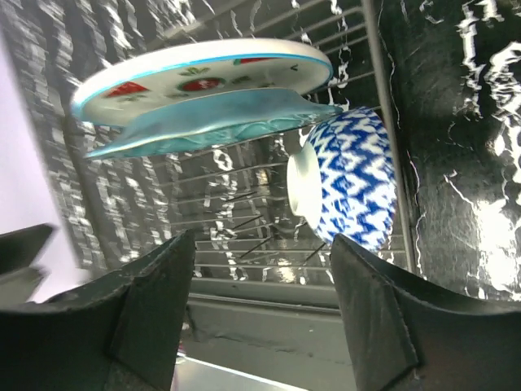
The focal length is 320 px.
Relative to the end effector, the bowl @ (358, 180) falls on the right.
From where the picture was taken, the bowl @ (358, 180) is about 20.8 centimeters away.
